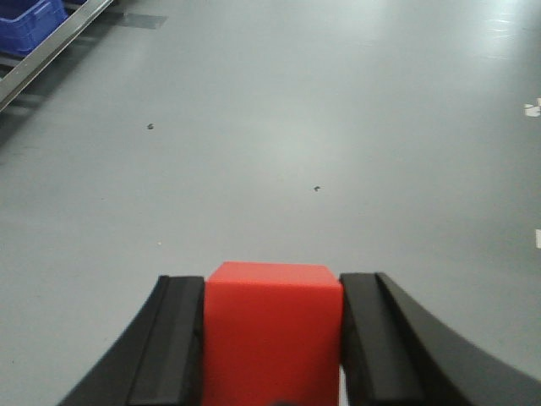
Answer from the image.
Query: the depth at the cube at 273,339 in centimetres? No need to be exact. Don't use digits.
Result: ten centimetres
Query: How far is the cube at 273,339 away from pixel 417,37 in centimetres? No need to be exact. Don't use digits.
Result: two hundred thirty-eight centimetres
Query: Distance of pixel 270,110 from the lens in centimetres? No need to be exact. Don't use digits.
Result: one hundred eighty-six centimetres
